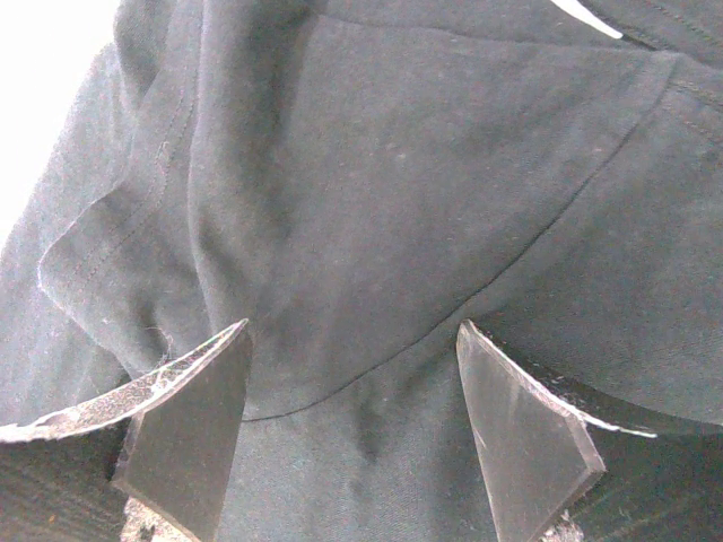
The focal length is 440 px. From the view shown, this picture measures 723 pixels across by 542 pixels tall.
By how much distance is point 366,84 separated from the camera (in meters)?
0.160

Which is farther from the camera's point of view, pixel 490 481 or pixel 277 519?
pixel 277 519

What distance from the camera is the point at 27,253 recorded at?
0.231 meters

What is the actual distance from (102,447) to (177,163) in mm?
154

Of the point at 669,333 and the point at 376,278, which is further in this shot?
the point at 376,278

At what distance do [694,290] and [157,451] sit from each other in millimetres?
146

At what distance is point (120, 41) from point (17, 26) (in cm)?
7.2

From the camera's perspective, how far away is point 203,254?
17.9cm

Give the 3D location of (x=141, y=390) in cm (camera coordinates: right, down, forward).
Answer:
(-4.5, 2.4, 9.0)

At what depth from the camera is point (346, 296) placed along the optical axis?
0.167m

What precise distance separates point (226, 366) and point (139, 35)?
6.40 inches

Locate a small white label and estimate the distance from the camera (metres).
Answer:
[588, 17], 0.133 metres

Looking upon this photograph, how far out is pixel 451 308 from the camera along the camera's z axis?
154 mm

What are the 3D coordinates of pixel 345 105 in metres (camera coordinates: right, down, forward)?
(-0.005, -0.062, 0.163)

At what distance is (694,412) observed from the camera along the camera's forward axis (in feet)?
0.429

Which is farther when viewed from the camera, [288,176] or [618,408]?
[288,176]

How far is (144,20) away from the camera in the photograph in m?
0.193

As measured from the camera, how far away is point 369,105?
16.0cm
